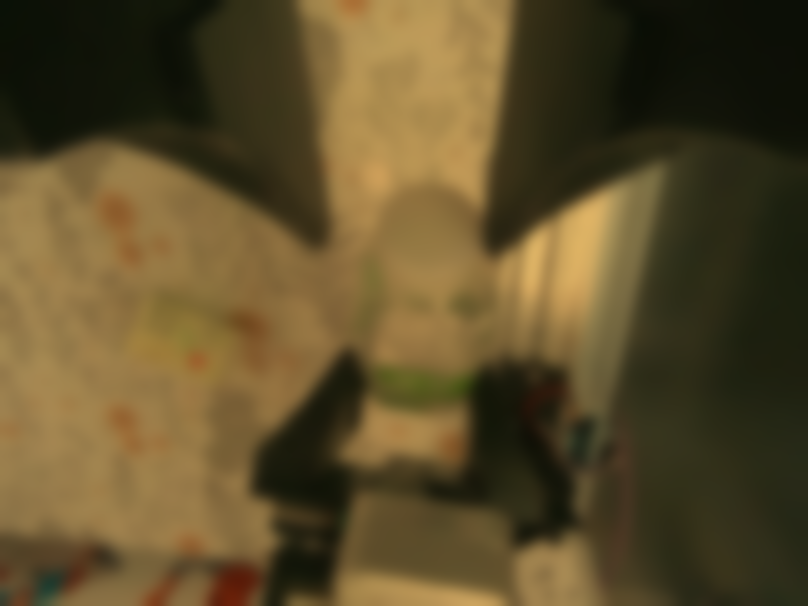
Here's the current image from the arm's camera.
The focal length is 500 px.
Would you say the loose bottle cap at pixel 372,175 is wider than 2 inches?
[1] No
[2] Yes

1

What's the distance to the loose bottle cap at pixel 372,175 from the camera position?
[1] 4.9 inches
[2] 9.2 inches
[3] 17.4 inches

3

